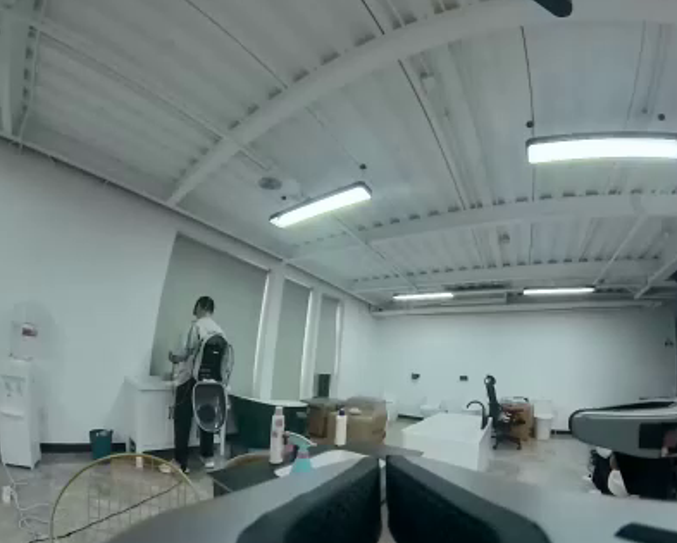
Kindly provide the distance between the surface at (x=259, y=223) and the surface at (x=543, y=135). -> ~10.5 ft
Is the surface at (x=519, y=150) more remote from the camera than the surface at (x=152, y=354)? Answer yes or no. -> No
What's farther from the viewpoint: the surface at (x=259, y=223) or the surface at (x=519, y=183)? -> The surface at (x=259, y=223)
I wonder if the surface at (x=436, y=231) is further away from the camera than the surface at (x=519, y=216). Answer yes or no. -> Yes
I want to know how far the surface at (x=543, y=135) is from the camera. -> ~5.0 ft
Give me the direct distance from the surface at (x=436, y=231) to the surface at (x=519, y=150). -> ~4.0 ft
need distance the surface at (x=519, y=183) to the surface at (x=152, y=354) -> ~13.4 ft
